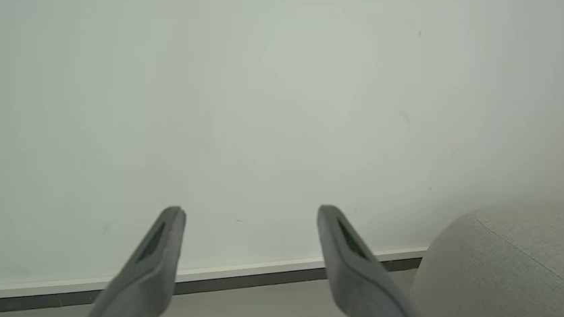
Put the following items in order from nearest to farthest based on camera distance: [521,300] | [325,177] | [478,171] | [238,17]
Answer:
[521,300]
[238,17]
[325,177]
[478,171]

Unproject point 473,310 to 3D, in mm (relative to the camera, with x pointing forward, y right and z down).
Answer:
(523, 300, 240)

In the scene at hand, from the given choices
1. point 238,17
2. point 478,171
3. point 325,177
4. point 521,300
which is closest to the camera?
point 521,300

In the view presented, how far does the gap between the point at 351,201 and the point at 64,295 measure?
2.209 ft

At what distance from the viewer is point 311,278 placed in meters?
0.835

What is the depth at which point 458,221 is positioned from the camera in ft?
2.014

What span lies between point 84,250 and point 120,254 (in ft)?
0.237

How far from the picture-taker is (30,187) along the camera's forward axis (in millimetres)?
536

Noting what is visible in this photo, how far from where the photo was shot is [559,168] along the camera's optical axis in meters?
0.957

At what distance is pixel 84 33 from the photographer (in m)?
0.491

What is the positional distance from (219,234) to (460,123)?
598 millimetres

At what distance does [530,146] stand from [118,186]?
98.5 centimetres

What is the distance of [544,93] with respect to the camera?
832 mm

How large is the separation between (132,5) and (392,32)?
463 mm

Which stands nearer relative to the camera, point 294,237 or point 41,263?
point 41,263

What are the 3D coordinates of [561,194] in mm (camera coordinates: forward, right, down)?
(1003, 801, 105)

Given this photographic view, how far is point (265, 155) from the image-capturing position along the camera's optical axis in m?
0.668

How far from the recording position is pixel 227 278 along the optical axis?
0.752 m

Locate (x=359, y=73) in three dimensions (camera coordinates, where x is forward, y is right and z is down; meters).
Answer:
(0.669, 0.145, -0.161)

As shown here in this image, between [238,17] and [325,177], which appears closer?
[238,17]

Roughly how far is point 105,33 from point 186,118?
0.184m

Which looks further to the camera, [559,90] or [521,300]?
[559,90]

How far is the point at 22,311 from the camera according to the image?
60.2cm
